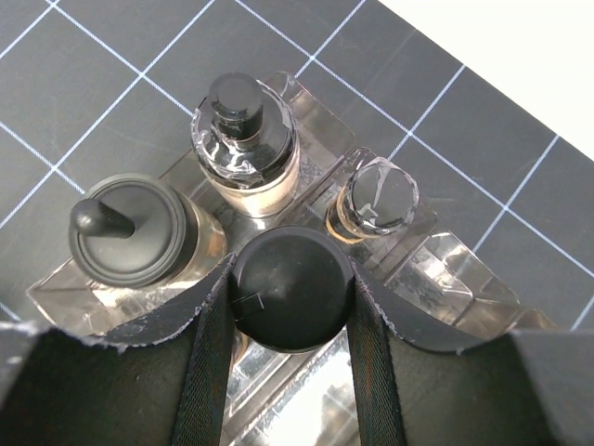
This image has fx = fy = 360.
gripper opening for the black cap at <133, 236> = 6.4 cm
